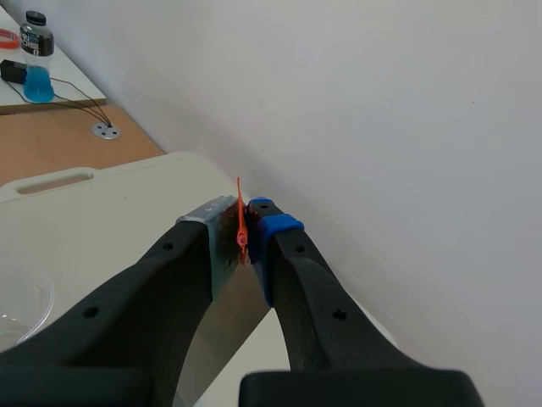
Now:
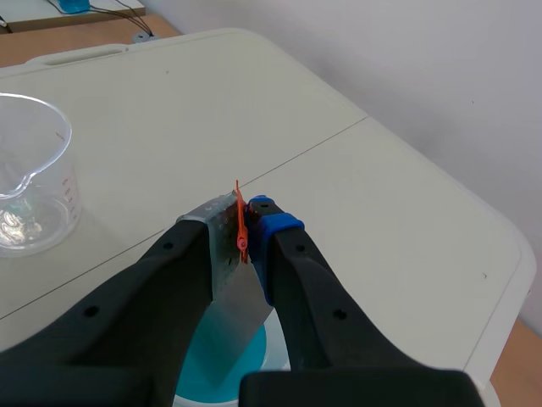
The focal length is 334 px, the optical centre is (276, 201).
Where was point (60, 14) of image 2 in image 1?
[24, 102]
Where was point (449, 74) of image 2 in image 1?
[352, 207]
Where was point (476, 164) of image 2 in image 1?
[372, 276]
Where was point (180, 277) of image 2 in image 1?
on the gripper
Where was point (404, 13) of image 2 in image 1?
[320, 158]
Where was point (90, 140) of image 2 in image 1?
[54, 269]
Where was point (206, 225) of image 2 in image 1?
on the gripper
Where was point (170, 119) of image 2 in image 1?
[124, 247]
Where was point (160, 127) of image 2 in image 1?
[115, 255]
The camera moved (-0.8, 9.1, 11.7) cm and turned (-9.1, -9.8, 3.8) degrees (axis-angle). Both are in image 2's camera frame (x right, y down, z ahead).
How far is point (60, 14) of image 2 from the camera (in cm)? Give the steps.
In image 1: (24, 102)
Lens distortion: too large to triangulate
Estimated depth ≈ 78.8 cm
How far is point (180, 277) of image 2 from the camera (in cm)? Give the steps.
In image 1: it moves with the camera, so can't triangulate
Estimated depth ≈ 8.6 cm
